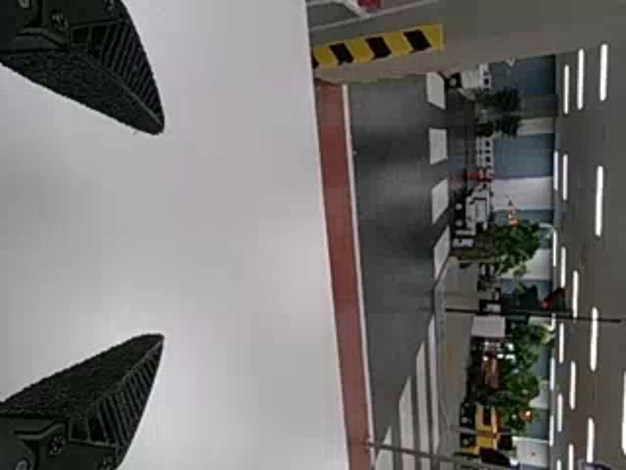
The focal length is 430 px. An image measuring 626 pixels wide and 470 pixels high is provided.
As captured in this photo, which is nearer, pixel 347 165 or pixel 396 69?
pixel 396 69

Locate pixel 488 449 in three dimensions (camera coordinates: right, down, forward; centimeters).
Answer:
(361.4, 442.9, 857.4)

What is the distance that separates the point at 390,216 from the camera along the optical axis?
428.8 cm

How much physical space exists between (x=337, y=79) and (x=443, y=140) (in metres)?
5.58

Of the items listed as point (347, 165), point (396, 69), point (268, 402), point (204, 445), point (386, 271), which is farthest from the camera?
point (386, 271)

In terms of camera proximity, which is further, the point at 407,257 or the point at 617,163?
the point at 617,163

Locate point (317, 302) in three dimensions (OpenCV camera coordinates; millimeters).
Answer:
(7, 98, 614)

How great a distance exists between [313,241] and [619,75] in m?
7.84

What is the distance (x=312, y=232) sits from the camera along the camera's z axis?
1.960 feet

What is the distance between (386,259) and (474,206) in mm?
6418

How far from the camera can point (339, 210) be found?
2.98 meters

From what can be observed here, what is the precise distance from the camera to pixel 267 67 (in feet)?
1.62

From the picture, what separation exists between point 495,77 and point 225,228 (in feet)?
40.21

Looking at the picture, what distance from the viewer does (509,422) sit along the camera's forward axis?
907.8 cm

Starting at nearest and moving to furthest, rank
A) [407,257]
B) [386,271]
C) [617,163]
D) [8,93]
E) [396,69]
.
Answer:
[8,93], [396,69], [386,271], [407,257], [617,163]

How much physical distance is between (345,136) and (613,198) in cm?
583.4

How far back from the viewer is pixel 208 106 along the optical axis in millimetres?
400

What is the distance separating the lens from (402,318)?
4692 millimetres

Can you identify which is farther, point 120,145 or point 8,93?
point 120,145

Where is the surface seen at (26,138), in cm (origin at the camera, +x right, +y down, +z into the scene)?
(-16.8, -5.7, 25.2)

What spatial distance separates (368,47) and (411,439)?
14.562ft

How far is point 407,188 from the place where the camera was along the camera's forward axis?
5002mm

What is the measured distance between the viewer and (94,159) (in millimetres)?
292
